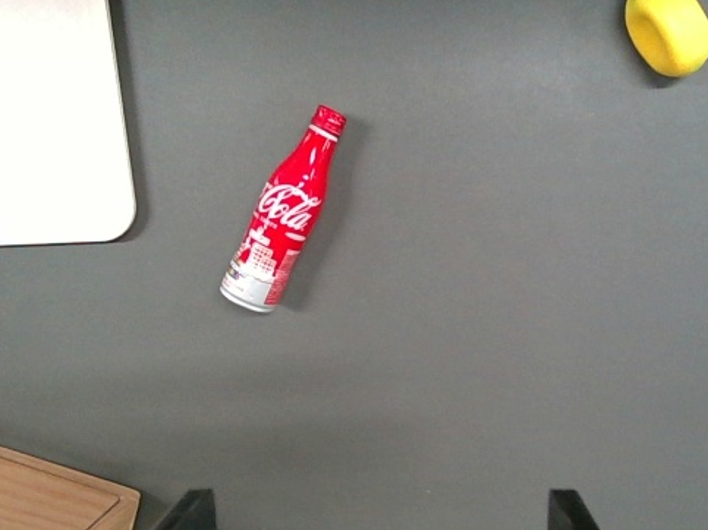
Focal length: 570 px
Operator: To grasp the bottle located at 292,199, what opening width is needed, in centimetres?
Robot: 5.2 centimetres
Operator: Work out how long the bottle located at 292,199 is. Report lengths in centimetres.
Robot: 19.2 centimetres
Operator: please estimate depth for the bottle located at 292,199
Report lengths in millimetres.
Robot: 490 millimetres
